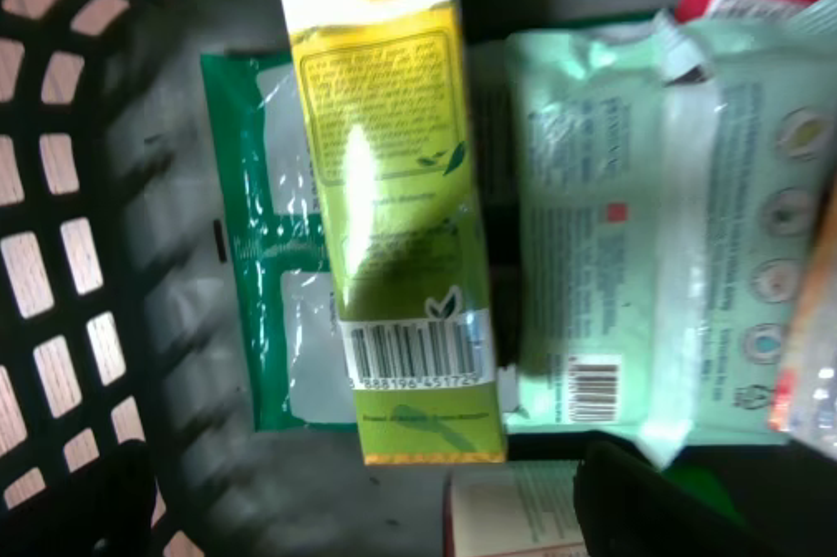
Vertical direction in the photo, the white-and-green pack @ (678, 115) to the small barcode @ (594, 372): down.
The sideways direction that takes the gripper toward the small barcode is right.
Horizontally, the white-and-green pack falls on this side of the gripper in the photo: right
